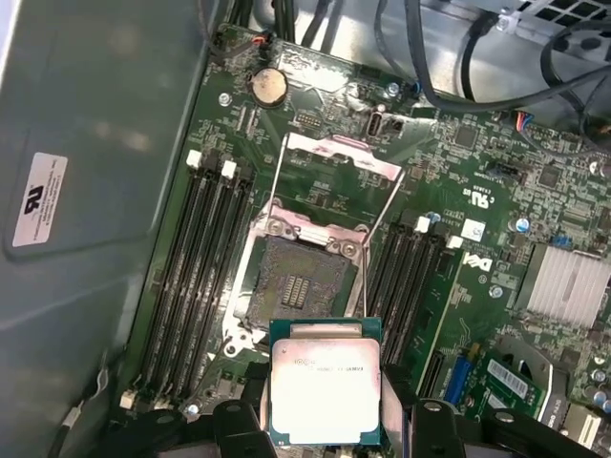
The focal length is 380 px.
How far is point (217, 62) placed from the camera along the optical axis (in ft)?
0.738

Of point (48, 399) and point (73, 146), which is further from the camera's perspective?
point (48, 399)

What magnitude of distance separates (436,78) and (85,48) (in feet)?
0.660

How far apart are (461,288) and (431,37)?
0.162m

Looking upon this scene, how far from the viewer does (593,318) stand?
0.763ft

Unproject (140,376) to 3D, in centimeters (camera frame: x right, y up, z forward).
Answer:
(-10.3, -8.9, 23.5)

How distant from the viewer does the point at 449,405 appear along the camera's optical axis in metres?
0.105

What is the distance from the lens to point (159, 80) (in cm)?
18.0

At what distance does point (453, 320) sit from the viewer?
239mm

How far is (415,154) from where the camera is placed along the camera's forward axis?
23.2 centimetres

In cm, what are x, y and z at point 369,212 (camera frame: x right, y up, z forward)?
(4.0, 1.3, 23.4)

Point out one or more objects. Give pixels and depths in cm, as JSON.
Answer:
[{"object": "open socket", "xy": [298, 282], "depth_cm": 23.1}, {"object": "cpu", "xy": [324, 387], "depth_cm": 14.2}, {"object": "green motherboard", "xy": [476, 181], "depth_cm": 23.3}]

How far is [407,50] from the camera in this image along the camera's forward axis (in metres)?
0.241

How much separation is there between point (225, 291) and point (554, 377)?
17.8cm

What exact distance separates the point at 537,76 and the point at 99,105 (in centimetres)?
25.7

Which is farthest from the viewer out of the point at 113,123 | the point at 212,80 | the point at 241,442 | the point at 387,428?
the point at 212,80

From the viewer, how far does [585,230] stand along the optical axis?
237 mm

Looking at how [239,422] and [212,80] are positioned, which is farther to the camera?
[212,80]
